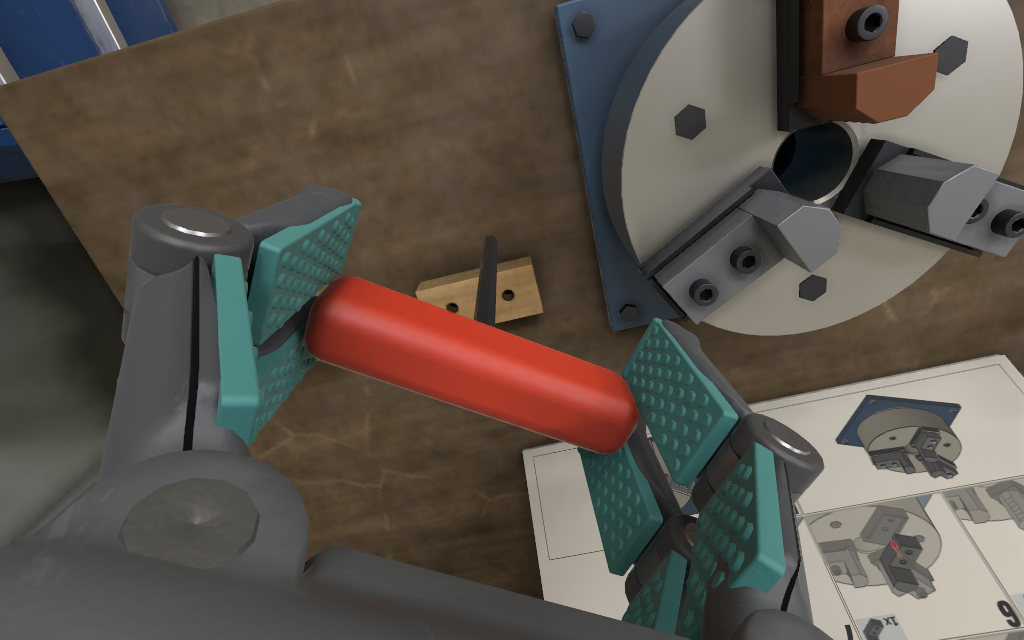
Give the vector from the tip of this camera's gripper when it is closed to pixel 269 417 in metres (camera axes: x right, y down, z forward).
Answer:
(-0.048, 0.012, -0.018)

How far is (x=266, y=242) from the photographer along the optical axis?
0.263ft

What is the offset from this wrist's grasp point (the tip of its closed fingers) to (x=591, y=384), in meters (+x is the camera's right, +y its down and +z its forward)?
(0.028, 0.006, -0.009)

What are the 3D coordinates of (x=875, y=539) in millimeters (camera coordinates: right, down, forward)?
(268, 162, 354)

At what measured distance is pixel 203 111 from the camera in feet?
1.07

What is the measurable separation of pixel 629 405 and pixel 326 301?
7.6 centimetres

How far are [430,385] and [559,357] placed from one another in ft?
0.11

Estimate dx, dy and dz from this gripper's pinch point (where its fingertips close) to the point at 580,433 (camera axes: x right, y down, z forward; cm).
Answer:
(2.5, 1.8, -0.9)

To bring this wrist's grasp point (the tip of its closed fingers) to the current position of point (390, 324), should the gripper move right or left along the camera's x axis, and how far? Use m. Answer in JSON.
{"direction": "left", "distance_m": 0.019}

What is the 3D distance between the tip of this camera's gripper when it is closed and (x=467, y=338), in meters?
0.01

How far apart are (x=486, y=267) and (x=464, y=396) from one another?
0.08m

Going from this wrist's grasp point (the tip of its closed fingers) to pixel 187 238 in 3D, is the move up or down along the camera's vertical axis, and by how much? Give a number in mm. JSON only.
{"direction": "up", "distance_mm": 22}

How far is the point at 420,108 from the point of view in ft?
1.07

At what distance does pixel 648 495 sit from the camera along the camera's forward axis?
11.3cm

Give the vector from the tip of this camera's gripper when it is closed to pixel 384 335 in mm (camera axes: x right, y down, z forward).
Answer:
(-20, -7, -21)

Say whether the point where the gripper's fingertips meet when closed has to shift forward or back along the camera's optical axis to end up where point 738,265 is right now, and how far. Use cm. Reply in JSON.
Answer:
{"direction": "forward", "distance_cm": 11.7}

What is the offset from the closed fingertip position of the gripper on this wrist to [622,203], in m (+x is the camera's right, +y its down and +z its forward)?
(0.071, -0.076, 0.143)

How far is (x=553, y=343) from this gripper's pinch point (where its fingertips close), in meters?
0.28

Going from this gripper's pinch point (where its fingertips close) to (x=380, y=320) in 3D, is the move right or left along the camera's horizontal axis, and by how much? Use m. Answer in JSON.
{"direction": "left", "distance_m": 0.021}

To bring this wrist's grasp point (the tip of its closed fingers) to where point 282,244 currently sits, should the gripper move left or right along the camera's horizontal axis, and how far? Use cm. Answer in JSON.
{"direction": "left", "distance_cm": 3.1}
